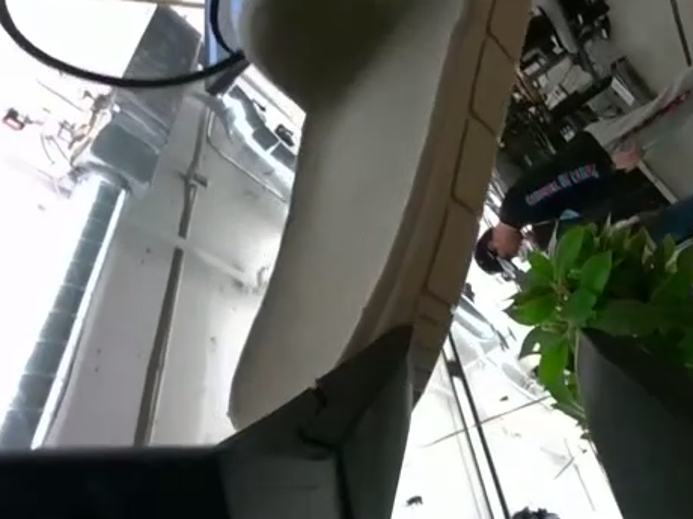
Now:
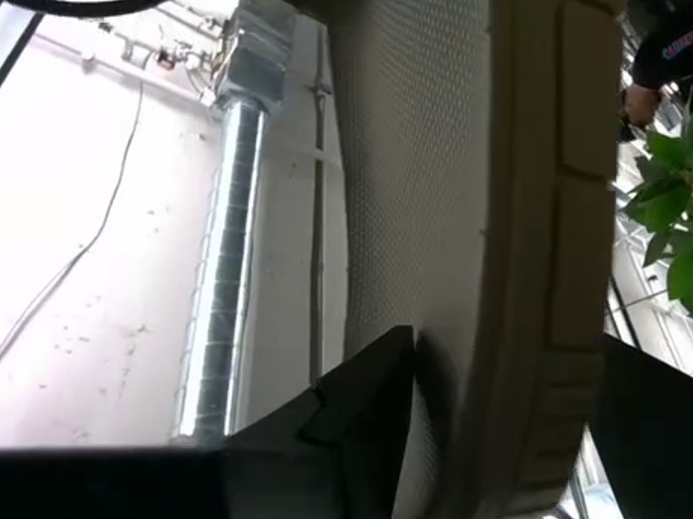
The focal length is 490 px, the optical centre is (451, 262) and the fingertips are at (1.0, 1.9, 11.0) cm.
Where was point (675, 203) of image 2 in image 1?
[546, 306]
